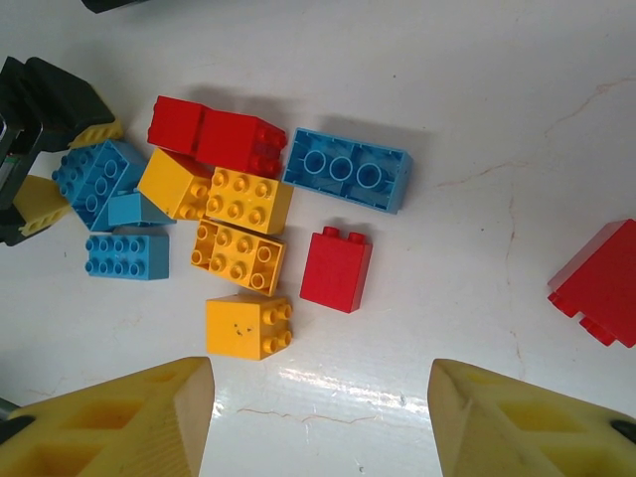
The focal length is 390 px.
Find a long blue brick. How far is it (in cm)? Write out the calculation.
Pixel: (368, 174)
Edge pixels: (291, 152), (405, 184)
Size in pixels = √((405 - 291)² + (184 - 152)²) = 118 px
Real size ≈ 6.5 cm
Distance = focal length · real size / size in pixels = 390 · 6.5 / 118 = 21.5 cm
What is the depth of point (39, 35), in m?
0.36
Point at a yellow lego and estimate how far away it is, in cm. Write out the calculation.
Pixel: (248, 327)
Edge pixels: (207, 327), (288, 327)
Size in pixels = 288 - 207 = 81 px
Real size ≈ 4.8 cm
Distance = focal length · real size / size in pixels = 390 · 4.8 / 81 = 23.1 cm
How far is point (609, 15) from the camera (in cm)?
17.5
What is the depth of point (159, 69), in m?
0.29
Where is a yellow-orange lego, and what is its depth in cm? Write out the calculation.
Pixel: (175, 183)
Edge pixels: (145, 171), (205, 199)
Size in pixels = √((205 - 145)² + (199 - 171)²) = 66 px
Real size ≈ 4.4 cm
Distance = focal length · real size / size in pixels = 390 · 4.4 / 66 = 26.0 cm
